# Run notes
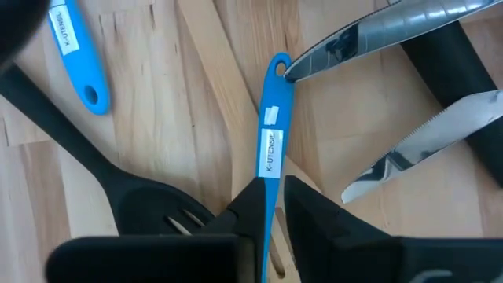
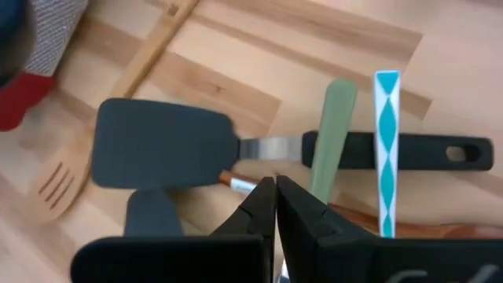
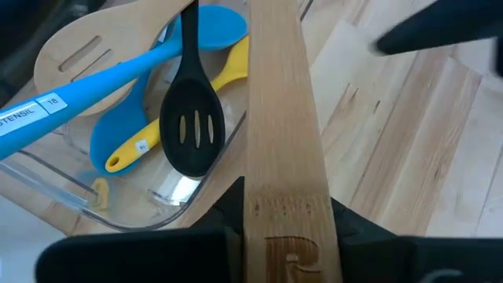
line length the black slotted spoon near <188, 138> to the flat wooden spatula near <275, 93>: 5.8 inches.
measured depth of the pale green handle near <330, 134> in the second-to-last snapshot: 6.5 inches.
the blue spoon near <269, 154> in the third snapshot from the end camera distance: 5.5 inches.
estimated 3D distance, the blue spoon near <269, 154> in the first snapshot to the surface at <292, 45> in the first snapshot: 2.7 inches.
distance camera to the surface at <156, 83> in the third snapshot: 10.0 inches.
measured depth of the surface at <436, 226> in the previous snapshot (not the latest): 6.7 inches.
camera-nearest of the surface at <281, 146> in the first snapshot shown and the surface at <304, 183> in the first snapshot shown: The surface at <304, 183> in the first snapshot shown.
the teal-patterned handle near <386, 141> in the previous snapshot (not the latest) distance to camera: 6.2 inches.
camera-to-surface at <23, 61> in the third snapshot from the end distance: 6.9 inches.
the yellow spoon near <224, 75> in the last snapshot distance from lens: 9.7 inches.
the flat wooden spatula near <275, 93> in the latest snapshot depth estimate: 3.5 inches.
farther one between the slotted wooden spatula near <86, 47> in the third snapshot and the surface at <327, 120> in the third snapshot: The surface at <327, 120> in the third snapshot.
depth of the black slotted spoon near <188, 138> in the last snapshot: 8.6 inches.
